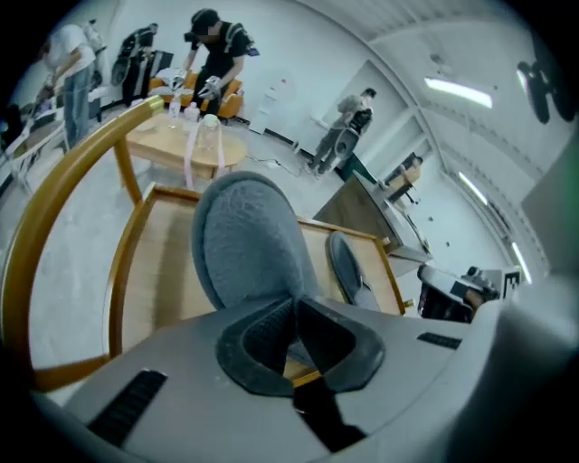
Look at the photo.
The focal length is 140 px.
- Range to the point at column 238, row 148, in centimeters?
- 78 cm
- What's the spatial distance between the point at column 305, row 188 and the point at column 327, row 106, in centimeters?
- 198 cm
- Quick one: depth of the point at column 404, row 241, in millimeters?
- 414 mm
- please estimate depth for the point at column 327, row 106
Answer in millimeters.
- 2129 mm
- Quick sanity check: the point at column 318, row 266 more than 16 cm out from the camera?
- Yes
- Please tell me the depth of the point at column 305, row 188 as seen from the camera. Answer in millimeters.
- 1851 mm
